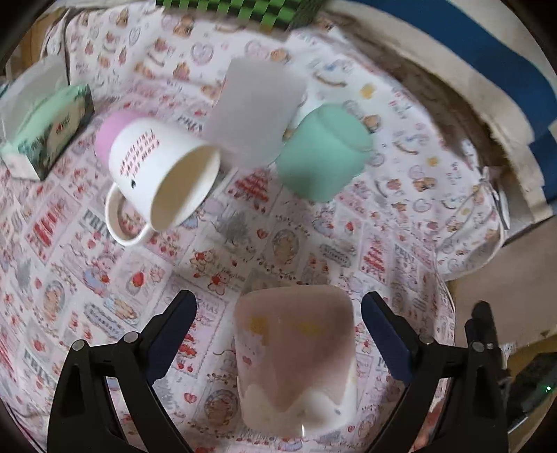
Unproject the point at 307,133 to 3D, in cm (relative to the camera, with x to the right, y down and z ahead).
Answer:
(3.1, -9.9, 19.7)

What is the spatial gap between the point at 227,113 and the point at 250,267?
5.99 inches

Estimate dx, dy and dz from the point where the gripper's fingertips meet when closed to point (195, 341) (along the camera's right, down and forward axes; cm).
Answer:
(-6.6, 5.3, 1.7)

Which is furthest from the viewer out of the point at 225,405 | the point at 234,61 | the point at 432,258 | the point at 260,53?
the point at 432,258

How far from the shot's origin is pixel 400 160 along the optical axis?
0.248 metres

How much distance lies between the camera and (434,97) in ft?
0.735

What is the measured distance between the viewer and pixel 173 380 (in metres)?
0.126

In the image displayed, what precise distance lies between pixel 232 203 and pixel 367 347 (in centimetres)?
21.8

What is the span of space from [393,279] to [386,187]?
14.0 cm

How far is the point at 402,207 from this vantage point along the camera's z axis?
0.318m

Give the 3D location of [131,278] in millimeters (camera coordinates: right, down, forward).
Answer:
(-121, 38, 146)

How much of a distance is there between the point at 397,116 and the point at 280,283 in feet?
0.757

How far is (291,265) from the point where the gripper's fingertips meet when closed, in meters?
0.080

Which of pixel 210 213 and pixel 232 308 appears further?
pixel 210 213

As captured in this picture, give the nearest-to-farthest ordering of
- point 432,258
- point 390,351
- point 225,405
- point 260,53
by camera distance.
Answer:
point 390,351
point 225,405
point 260,53
point 432,258

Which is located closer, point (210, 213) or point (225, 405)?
point (225, 405)

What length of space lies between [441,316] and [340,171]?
13.20 inches

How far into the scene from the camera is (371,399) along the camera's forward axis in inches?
6.92

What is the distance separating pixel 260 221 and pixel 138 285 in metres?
0.132

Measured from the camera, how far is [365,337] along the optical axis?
20.7 centimetres

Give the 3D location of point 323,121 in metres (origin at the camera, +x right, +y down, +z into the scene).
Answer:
(0.045, -0.108, 0.185)

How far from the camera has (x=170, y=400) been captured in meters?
0.116

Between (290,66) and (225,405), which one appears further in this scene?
(290,66)

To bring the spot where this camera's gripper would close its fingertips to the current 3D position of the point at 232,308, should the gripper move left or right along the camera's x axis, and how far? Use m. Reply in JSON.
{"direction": "left", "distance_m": 0.038}

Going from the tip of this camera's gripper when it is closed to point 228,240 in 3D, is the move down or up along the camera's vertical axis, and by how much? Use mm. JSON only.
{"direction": "up", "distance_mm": 27}

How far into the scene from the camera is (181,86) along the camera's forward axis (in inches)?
9.11

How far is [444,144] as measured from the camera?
196mm
